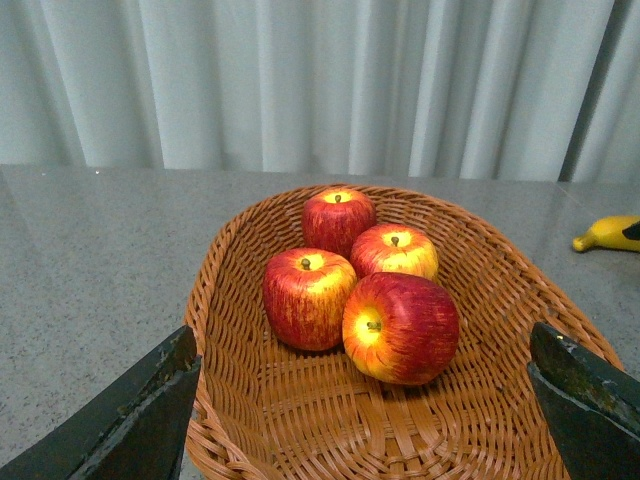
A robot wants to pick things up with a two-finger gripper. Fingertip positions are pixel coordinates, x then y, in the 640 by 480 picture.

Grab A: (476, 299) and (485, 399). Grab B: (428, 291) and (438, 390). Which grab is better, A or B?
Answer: B

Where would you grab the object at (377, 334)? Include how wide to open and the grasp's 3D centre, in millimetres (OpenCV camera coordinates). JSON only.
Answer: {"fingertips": [[333, 314], [466, 326]], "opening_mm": 83, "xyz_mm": [50, 47, 252]}

